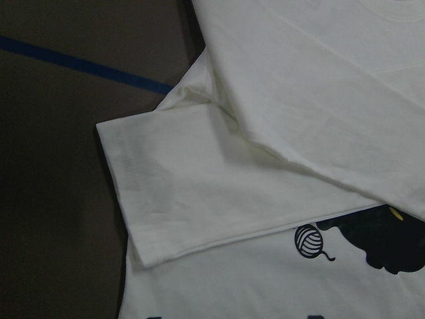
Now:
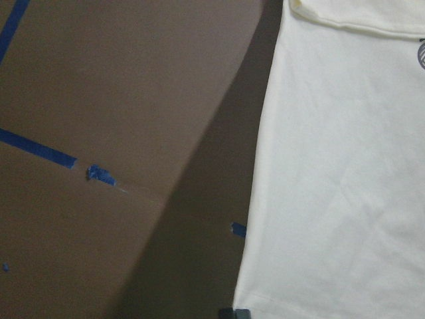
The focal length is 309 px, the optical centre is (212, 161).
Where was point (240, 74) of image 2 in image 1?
out of view
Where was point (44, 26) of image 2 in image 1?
out of view
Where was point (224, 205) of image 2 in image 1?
out of view
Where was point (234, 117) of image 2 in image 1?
out of view
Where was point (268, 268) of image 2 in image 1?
out of view
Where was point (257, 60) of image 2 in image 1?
out of view
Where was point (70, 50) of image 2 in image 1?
out of view
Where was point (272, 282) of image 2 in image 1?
out of view
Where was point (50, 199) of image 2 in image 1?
out of view
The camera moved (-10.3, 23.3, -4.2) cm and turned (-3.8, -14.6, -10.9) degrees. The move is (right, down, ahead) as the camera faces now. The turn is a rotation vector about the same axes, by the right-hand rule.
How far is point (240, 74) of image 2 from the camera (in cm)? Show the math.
Same point in image 1: out of view, so can't triangulate
Estimated depth ~ 27.7 cm
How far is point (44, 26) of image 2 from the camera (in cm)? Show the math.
Same point in image 1: out of view, so can't triangulate
Estimated depth ~ 25.9 cm
